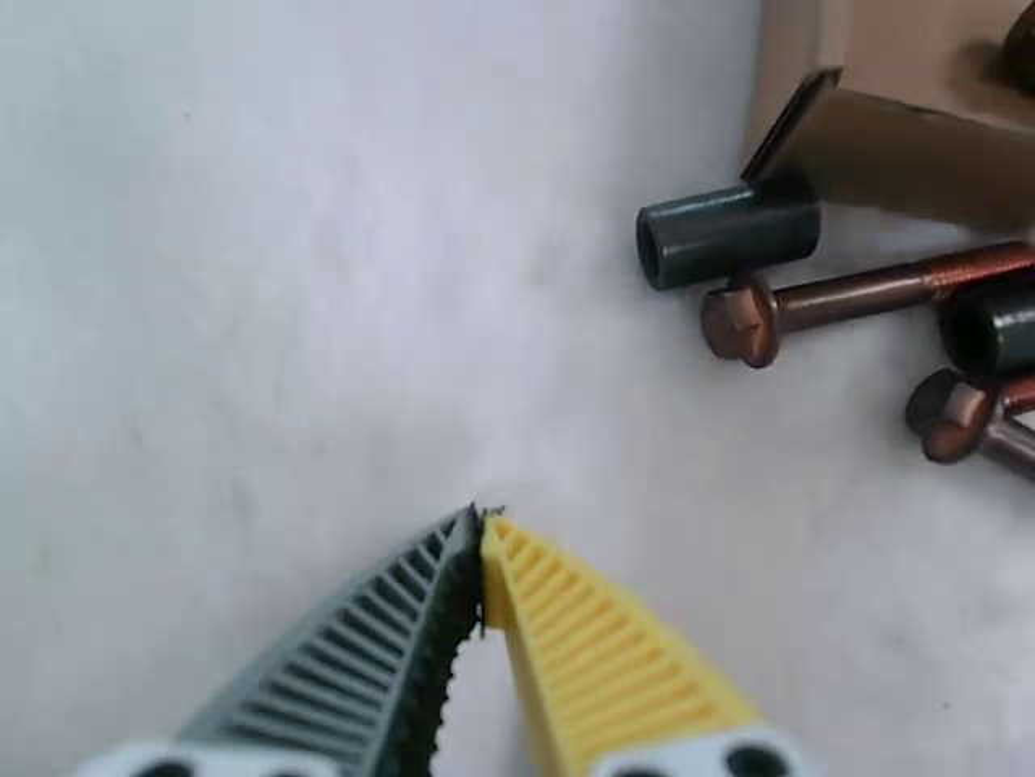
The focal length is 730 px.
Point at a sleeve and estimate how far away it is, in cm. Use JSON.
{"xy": [730, 237], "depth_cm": 14.9}
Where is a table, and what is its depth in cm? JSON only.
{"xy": [243, 243], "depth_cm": 16.3}
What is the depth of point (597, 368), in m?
0.16
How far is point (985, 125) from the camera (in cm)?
13.6
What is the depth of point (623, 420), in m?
0.16
